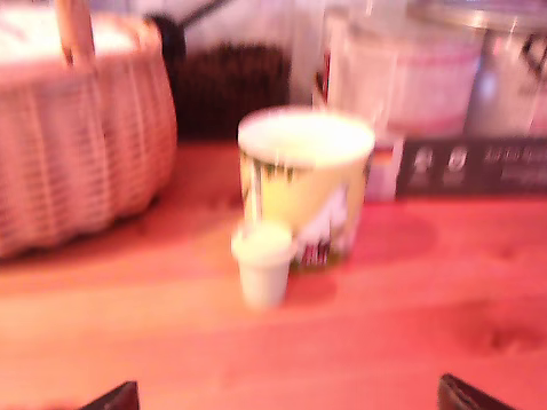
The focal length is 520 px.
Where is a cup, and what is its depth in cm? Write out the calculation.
Pixel: (302, 188)
Edge pixels: (241, 174), (362, 198)
Span in pixels = sqrt((362 - 241)^2 + (198 - 174)^2) = 123 px
Actual span: about 7.3 cm
Depth = focal length * actual span / span in pixels = 520 * 7.3 / 123 = 30.9 cm
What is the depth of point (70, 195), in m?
0.319
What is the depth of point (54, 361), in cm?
26.1
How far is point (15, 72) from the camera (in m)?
0.272
